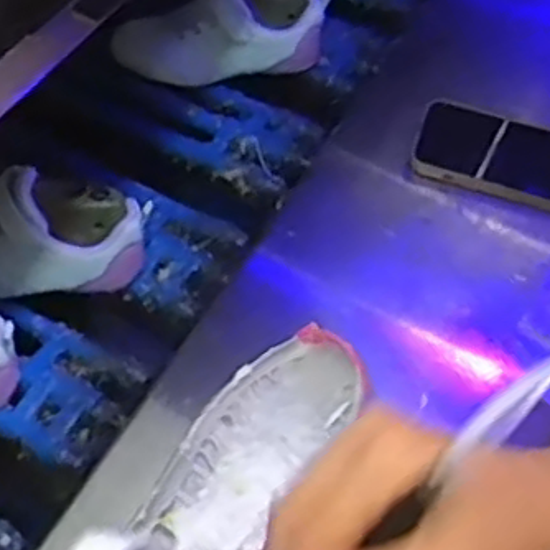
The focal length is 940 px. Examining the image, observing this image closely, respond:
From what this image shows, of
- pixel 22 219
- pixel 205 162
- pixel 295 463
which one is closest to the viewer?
pixel 295 463

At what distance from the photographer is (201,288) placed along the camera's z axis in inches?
28.01

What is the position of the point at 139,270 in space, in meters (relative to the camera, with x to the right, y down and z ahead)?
(-0.103, -0.003, 0.709)

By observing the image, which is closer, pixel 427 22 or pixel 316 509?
pixel 316 509

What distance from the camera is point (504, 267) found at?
0.693m

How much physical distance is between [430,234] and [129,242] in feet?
0.744

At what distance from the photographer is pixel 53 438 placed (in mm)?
629

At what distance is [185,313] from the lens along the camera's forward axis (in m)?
0.699

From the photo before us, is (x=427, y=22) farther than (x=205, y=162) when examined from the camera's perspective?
Yes

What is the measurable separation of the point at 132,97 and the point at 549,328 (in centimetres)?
40.5

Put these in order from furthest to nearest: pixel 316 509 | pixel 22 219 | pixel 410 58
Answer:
1. pixel 410 58
2. pixel 22 219
3. pixel 316 509

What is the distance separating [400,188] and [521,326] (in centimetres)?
14.2

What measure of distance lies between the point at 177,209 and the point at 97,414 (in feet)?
0.657

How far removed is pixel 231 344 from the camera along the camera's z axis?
0.650 metres

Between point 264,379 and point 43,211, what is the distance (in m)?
0.198

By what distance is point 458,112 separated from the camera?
768 mm

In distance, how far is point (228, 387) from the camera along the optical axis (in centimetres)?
59.6

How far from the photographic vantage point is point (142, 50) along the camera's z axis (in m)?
0.839

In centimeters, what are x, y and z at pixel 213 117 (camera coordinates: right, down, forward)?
(-5.5, -14.0, 82.6)

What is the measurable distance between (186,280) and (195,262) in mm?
17

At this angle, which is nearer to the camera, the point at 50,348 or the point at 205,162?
the point at 50,348

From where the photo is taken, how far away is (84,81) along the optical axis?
2.668ft

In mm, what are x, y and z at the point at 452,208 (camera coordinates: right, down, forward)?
(135, -51, 716)
